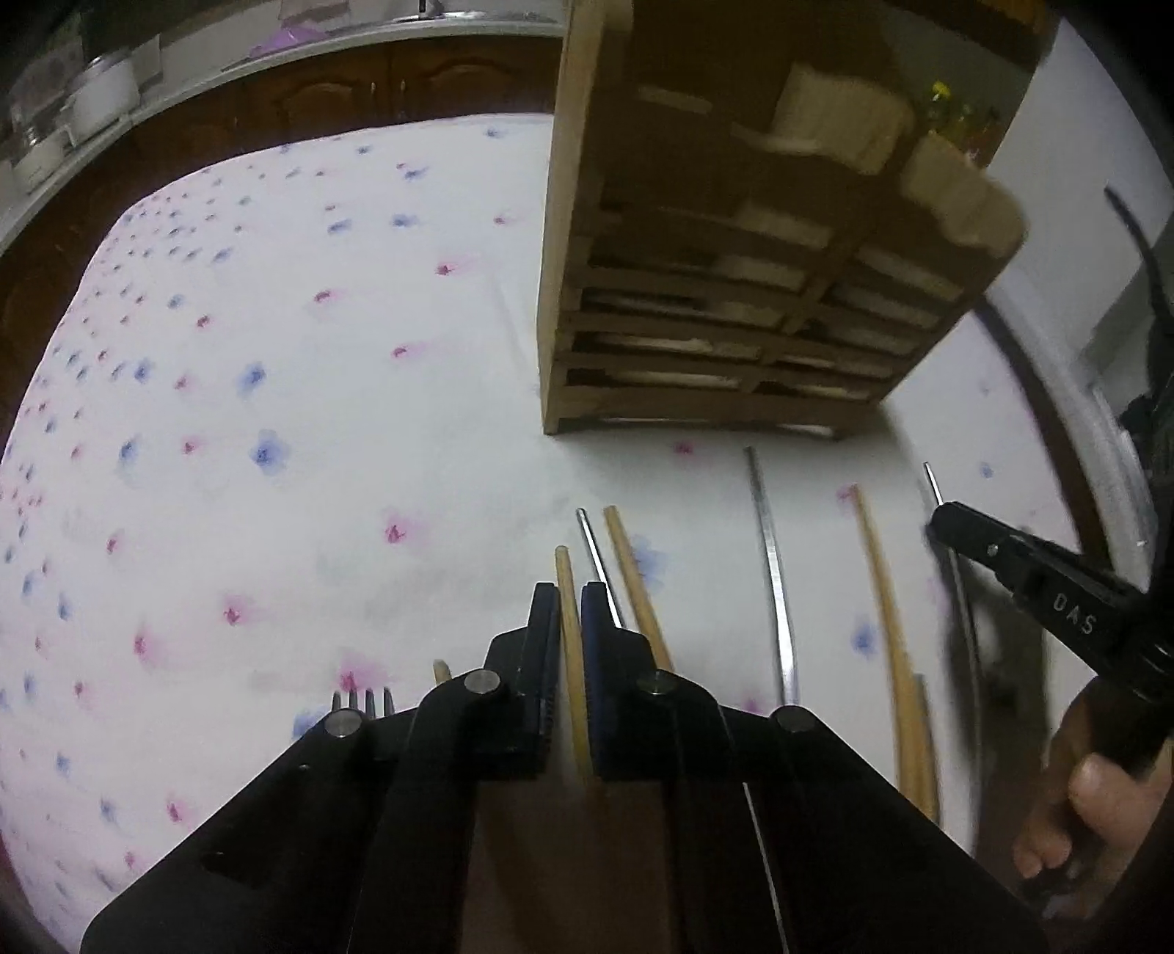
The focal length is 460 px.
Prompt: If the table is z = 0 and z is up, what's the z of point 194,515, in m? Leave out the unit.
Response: 0.000

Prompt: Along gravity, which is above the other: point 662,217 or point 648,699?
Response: point 662,217

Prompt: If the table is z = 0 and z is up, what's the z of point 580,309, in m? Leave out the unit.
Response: 0.055

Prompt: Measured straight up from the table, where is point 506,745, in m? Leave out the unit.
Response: 0.053

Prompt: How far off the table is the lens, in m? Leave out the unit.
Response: 0.132

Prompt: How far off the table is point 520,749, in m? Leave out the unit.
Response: 0.055

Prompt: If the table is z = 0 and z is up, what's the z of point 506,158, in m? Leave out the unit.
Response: 0.000

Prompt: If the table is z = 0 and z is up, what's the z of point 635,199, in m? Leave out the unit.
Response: 0.089

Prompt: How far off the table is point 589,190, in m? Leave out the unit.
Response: 0.090

